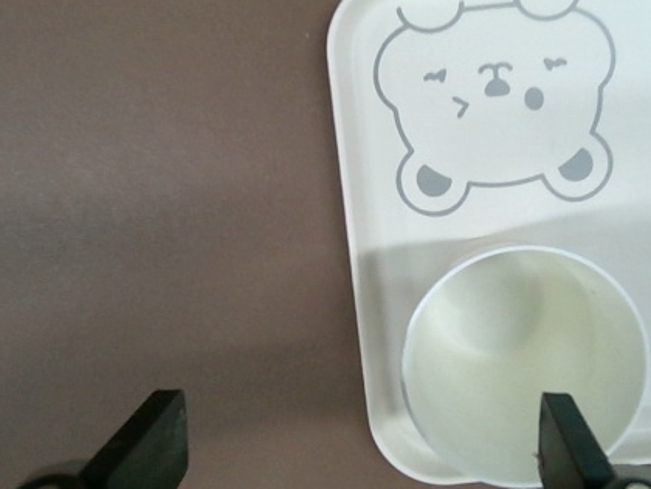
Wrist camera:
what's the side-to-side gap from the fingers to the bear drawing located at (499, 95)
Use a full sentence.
The lateral offset of the bear drawing located at (499, 95) from the gripper fingertips is 53 millimetres right.
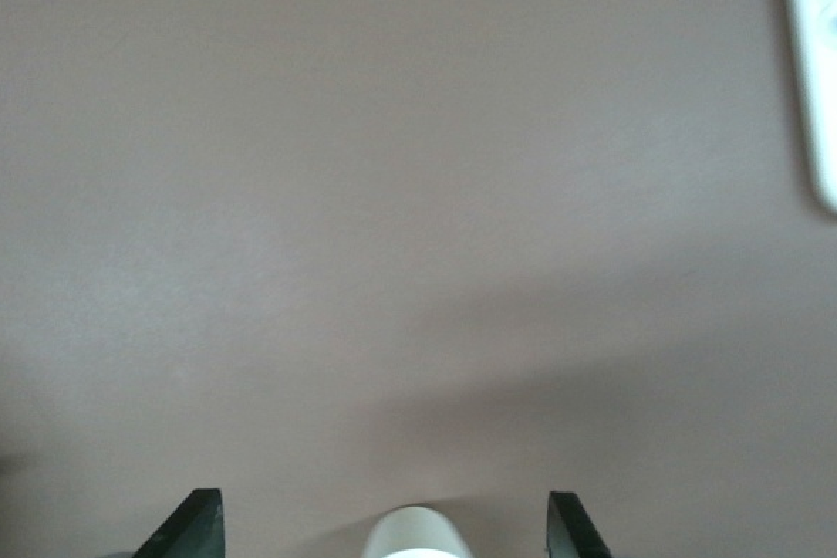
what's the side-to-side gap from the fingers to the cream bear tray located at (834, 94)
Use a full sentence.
The lateral offset of the cream bear tray located at (834, 94) from the gripper fingertips is 291 millimetres right.
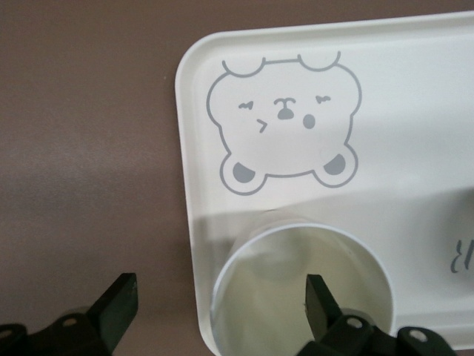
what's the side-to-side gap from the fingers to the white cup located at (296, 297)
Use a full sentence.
The lateral offset of the white cup located at (296, 297) from the gripper fingertips is 49 millimetres right.
